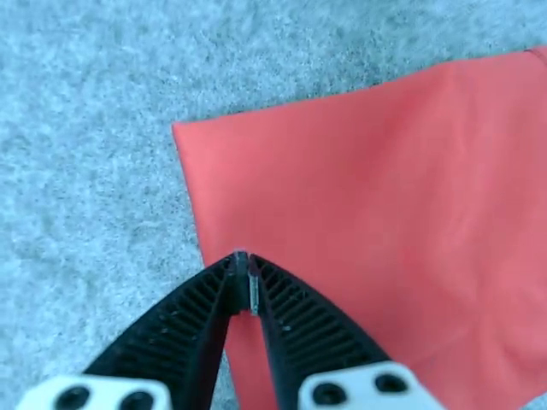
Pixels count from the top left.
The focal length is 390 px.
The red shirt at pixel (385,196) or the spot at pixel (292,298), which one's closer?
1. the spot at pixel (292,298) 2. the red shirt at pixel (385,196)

1

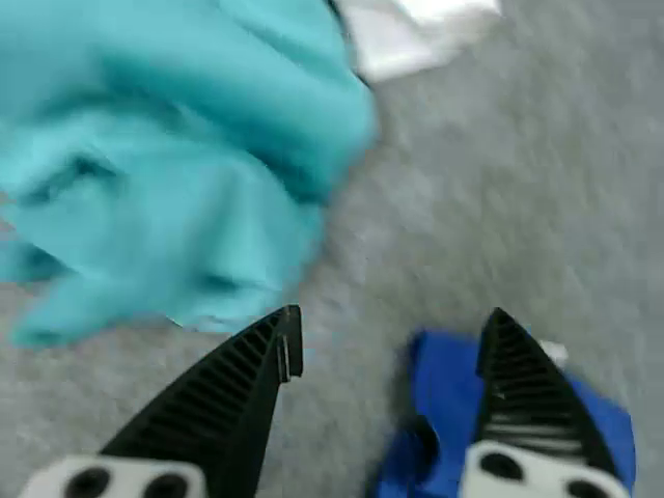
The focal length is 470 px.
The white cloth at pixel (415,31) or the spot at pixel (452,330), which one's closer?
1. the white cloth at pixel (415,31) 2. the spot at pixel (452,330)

1

